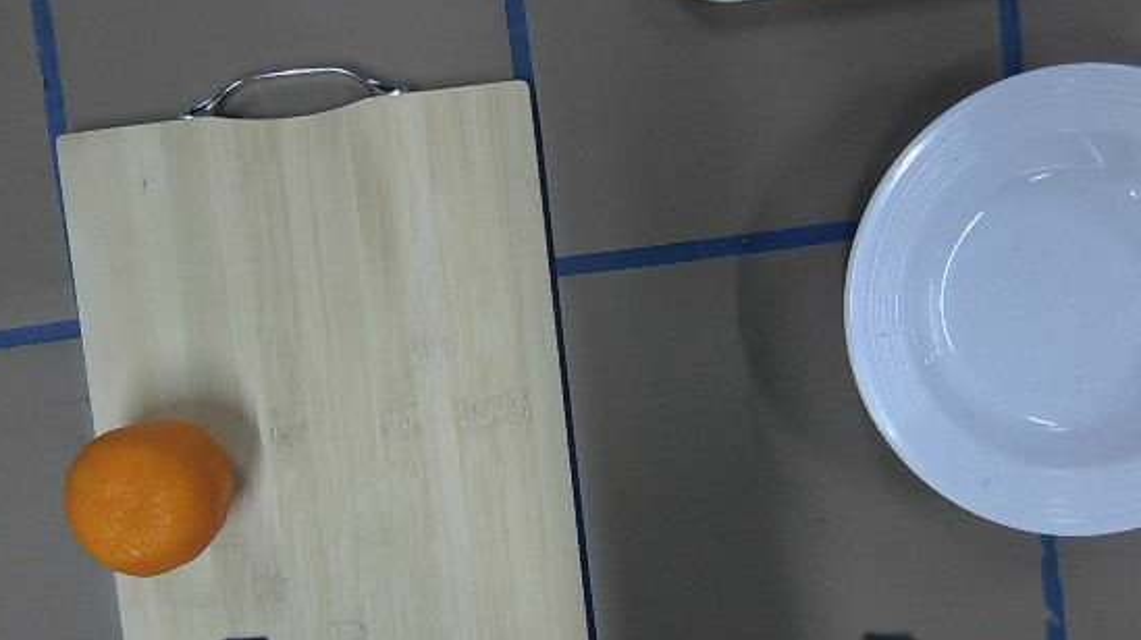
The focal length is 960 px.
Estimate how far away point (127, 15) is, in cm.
49.7
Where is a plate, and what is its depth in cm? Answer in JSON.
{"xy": [996, 254], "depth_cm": 47.8}
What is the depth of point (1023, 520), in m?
0.47
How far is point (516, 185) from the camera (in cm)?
48.7
